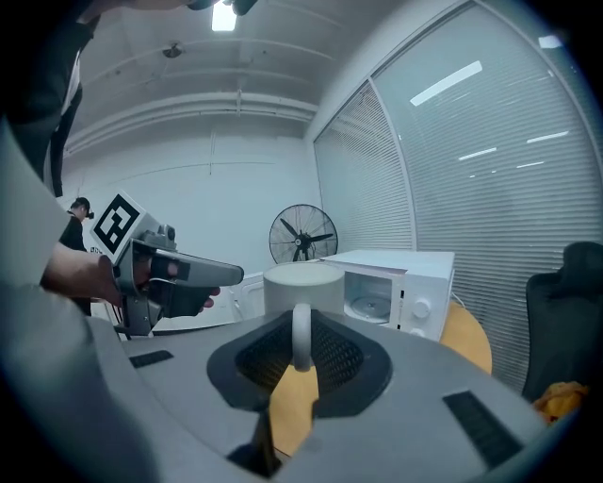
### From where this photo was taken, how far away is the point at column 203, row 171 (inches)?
58.2 in

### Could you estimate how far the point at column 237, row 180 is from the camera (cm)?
164.9 cm

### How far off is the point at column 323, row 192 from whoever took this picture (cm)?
169.4 cm

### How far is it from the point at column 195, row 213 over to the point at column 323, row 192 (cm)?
158.1 cm

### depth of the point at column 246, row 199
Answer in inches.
66.2 in

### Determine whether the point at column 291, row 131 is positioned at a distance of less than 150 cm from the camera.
No

